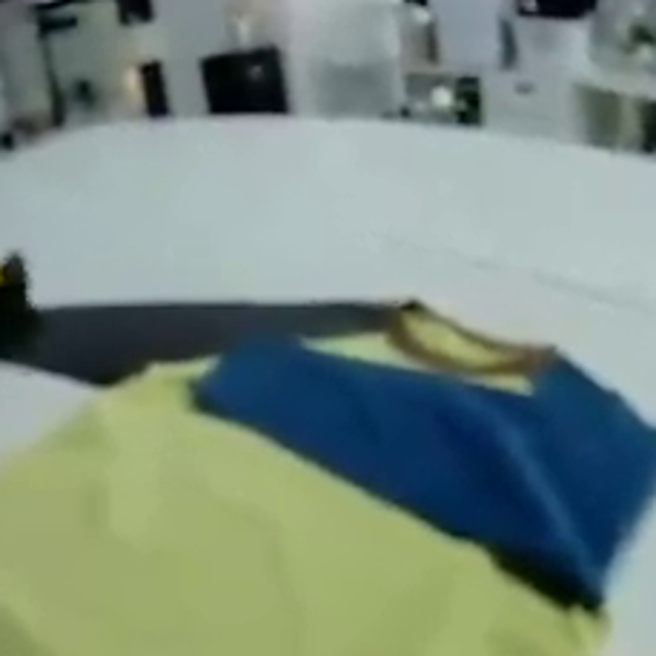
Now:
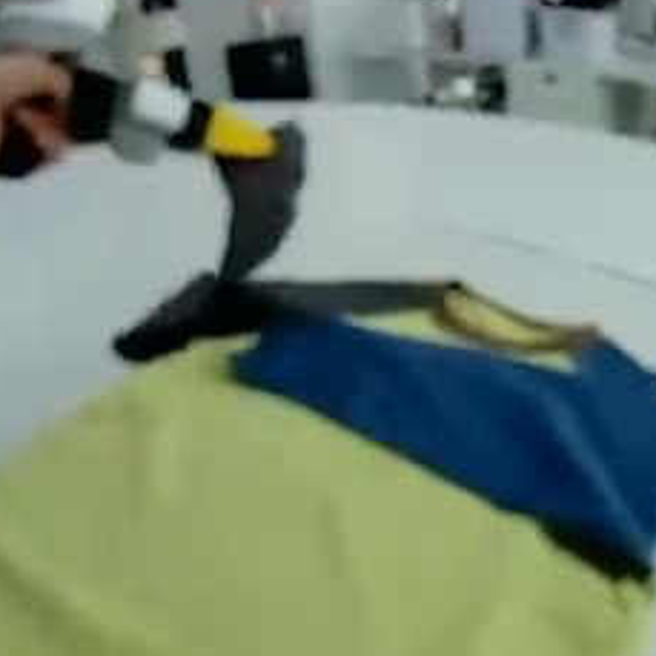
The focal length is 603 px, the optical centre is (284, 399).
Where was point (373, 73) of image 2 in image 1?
[348, 84]
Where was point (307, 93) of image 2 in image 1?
[283, 105]
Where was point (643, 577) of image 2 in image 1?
[593, 605]
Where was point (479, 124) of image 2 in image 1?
[447, 138]
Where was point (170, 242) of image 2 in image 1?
[137, 262]
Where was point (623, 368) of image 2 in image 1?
[581, 389]
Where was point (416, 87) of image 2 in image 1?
[392, 98]
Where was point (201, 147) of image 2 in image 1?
moved
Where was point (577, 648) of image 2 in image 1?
out of view
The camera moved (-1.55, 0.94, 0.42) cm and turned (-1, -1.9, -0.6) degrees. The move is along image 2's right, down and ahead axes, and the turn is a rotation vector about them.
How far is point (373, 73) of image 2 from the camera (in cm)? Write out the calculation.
In image 1: (348, 84)
Lens distortion: too large to triangulate
Depth ≈ 278.0 cm
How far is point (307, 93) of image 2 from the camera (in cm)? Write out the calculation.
In image 1: (283, 105)
Lens distortion: too large to triangulate
Depth ≈ 260.8 cm
